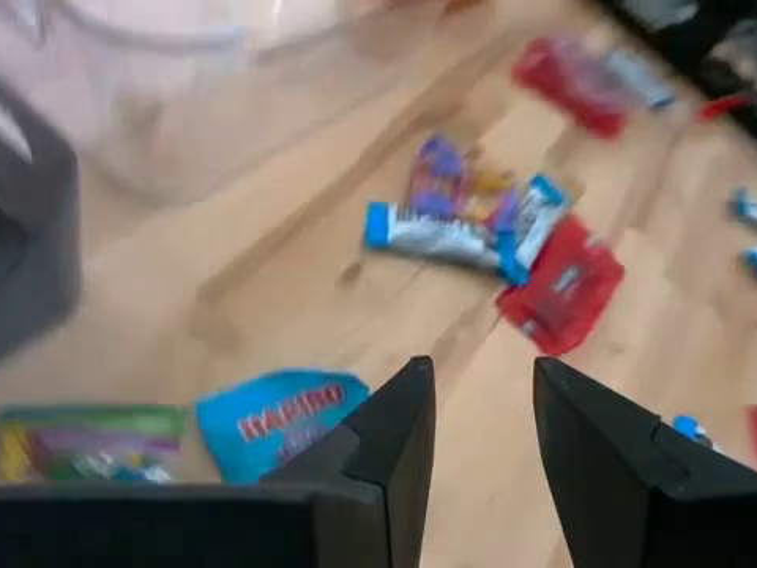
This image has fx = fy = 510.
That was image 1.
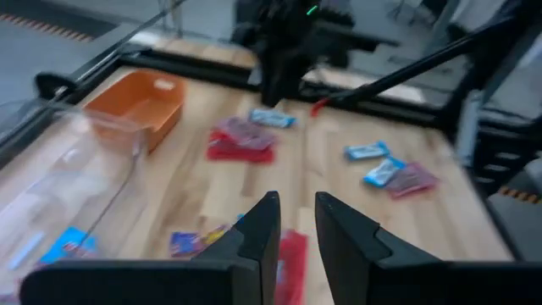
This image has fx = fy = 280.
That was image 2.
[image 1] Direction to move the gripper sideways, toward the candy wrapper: left.
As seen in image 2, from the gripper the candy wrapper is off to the right.
